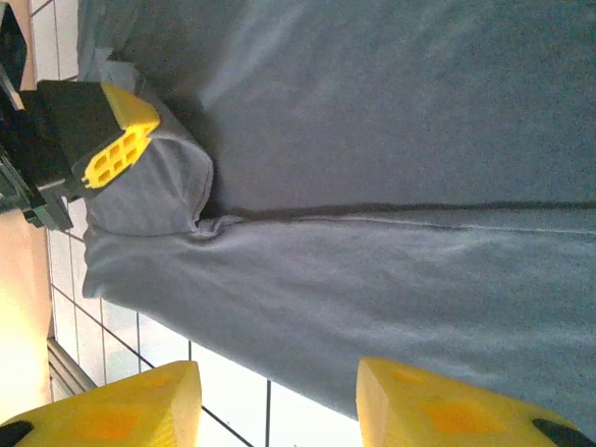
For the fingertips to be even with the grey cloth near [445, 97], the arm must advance 11 cm.
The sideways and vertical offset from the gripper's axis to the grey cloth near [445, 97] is 7 cm to the right and 5 cm up.
